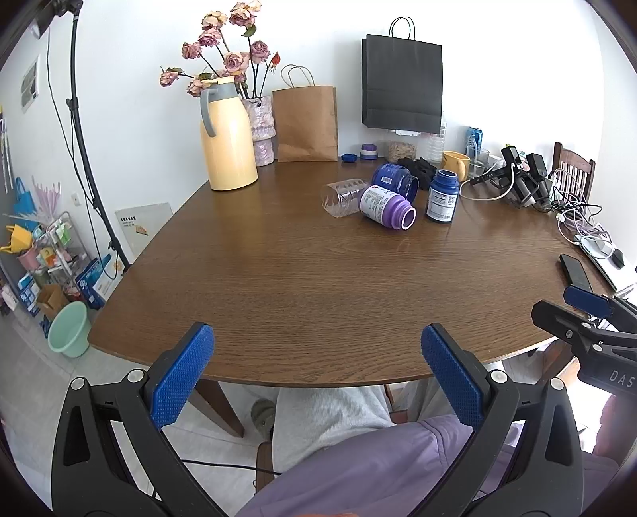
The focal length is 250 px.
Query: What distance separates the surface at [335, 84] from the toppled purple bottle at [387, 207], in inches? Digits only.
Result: 22.3
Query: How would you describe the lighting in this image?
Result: Bright and fairly even.
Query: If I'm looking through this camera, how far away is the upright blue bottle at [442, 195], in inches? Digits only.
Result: 15.9
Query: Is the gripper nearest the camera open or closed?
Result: The gripper is open, with its two blue-padded fingers held apart.
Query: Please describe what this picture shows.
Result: A robot's wrist camera looks over a brown wooden table holding several bottles, a jug, paper bags, flowers and electronic items, with a seated person partly visible below.
